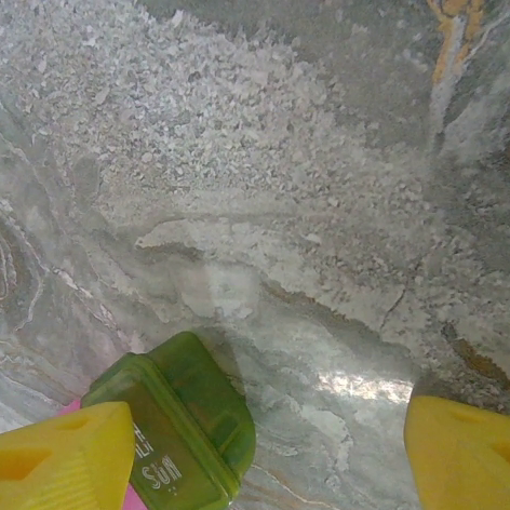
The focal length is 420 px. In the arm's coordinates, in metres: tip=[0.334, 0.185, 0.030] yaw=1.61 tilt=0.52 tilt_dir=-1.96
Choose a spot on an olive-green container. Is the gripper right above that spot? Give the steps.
Olive-green container: pixel (192, 420)
Where the gripper would land: (296, 387)
Error right in the image ≈ -0.018 m
Error up in the image ≈ -0.003 m
Image right, in the arm's axes = (cos(yaw), sin(yaw)) = (cos(1.61), sin(1.61)) = (-0.039, 0.999)
Image up, in the arm's axes = (-sin(yaw), cos(yaw)) = (-0.999, -0.039)
Move = error right × image right + error up × image up = -0.018 × (-0.039, 0.999) + (-0.003) × (-0.999, -0.039) = (0.004, -0.018) m
New position = tip + move = (0.334, 0.185) + (0.004, -0.018) = (0.338, 0.167) m
Distance to move = √(0.004² + (-0.018)²) = 0.018 m
Lined up (within 0.02 m)? 0.018 < 0.02, so yes
